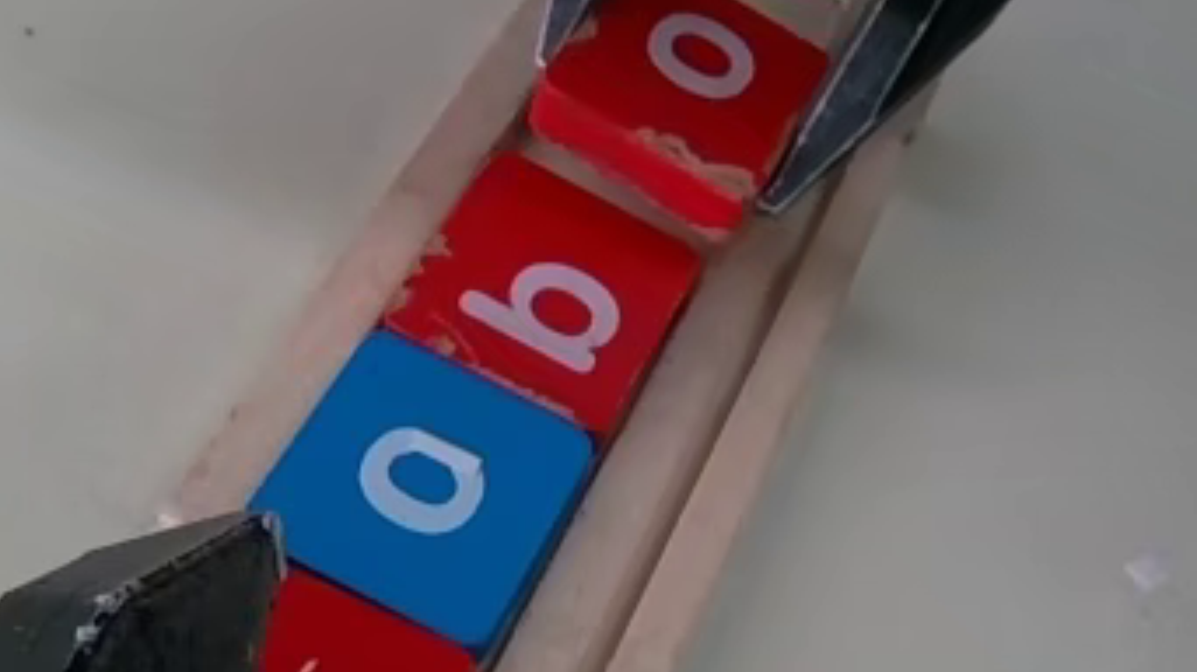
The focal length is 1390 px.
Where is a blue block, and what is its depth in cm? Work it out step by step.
Position in the image: (425, 491)
Edges: (305, 427), (549, 549)
Span in the image = sqrt((549 - 305)^2 + (549 - 427)^2) = 273 px
Physical span ≈ 3.1 cm
Depth = focal length * physical span / span in the image = 1390 * 3.1 / 273 = 15.8 cm
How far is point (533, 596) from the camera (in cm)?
16.0
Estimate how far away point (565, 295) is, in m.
0.174
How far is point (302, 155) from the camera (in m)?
0.186
